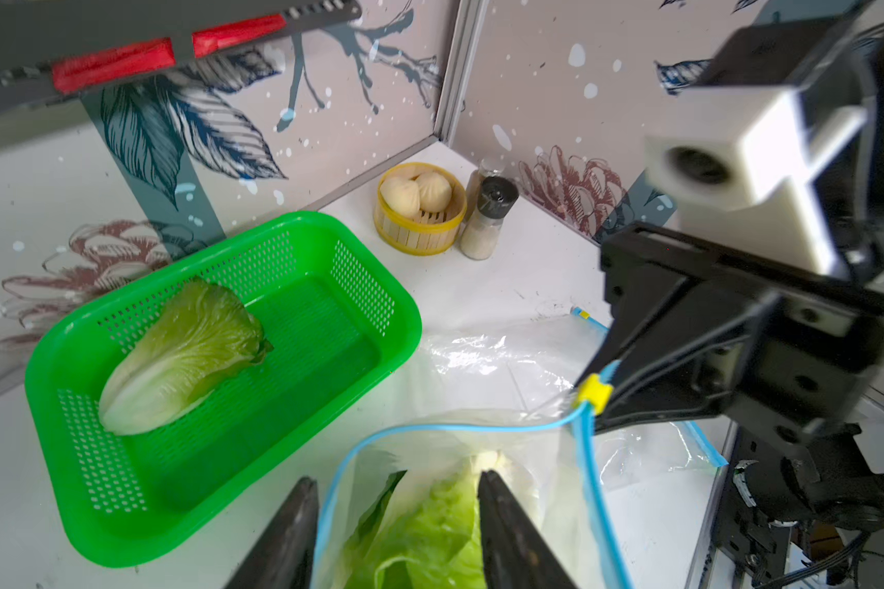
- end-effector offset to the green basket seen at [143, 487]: Left: 27 centimetres / down: 25 centimetres / forward: 18 centimetres
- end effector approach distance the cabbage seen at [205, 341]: 26 centimetres
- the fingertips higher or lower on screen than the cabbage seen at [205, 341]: Lower
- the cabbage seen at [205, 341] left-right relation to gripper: Left
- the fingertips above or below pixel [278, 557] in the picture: Above
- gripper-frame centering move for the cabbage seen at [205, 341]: Left: 21 centimetres / down: 13 centimetres
